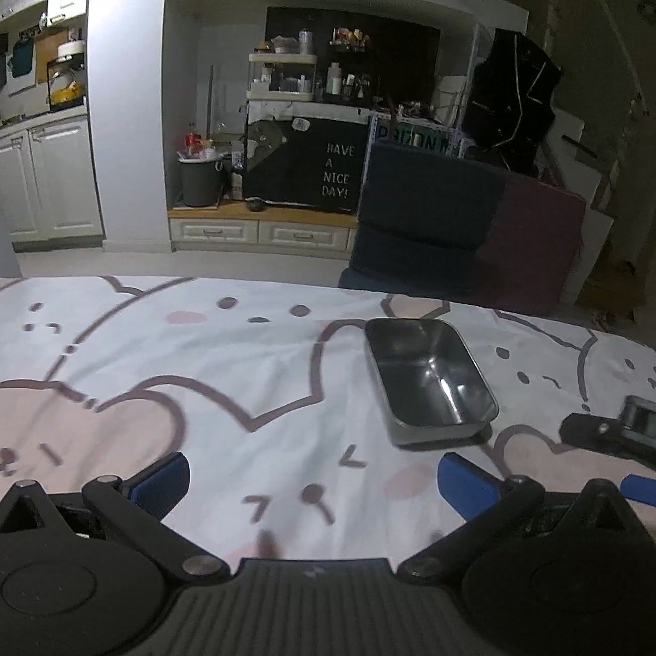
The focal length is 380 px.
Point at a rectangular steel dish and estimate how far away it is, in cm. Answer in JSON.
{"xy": [431, 381], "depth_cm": 38.1}
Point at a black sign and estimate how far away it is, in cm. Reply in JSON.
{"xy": [315, 167], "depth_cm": 172.2}
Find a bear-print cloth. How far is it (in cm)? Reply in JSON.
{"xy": [214, 374], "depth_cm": 35.9}
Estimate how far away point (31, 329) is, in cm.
37.8
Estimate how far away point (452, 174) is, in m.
0.870
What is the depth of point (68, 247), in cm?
196.0
